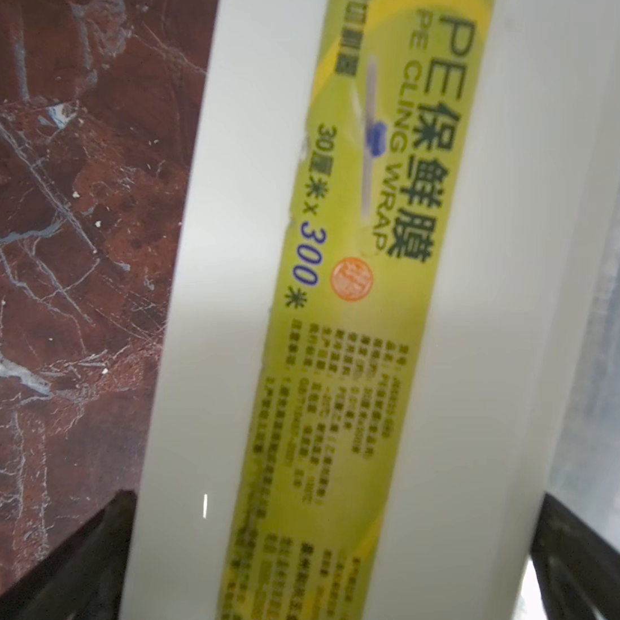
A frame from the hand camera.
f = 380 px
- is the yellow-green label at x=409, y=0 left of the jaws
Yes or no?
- no
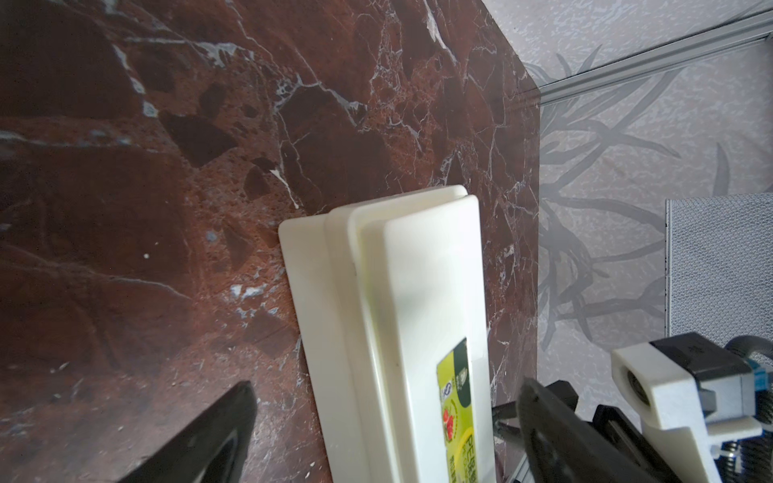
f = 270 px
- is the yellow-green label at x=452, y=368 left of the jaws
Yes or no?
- no
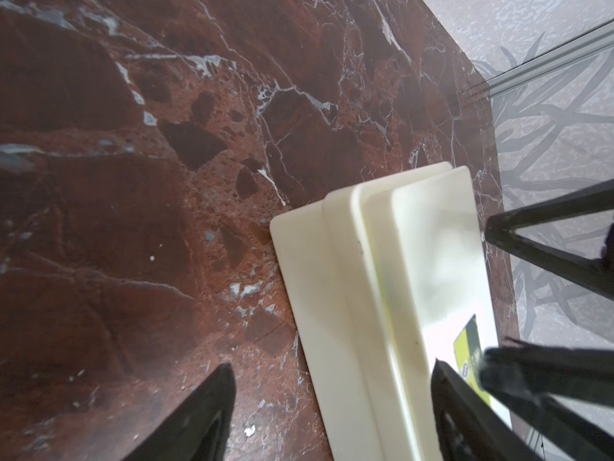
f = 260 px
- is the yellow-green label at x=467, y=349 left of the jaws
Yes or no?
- no
